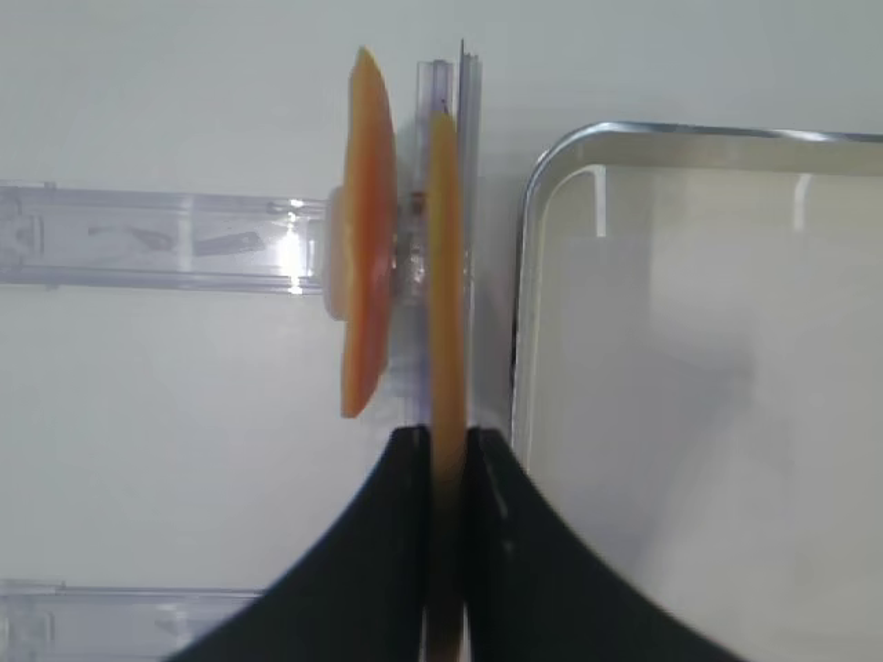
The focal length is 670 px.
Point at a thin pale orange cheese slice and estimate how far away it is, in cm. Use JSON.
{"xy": [369, 175], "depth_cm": 14.9}
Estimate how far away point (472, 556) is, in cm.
9.9
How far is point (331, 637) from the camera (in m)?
0.061
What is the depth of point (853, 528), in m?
0.259
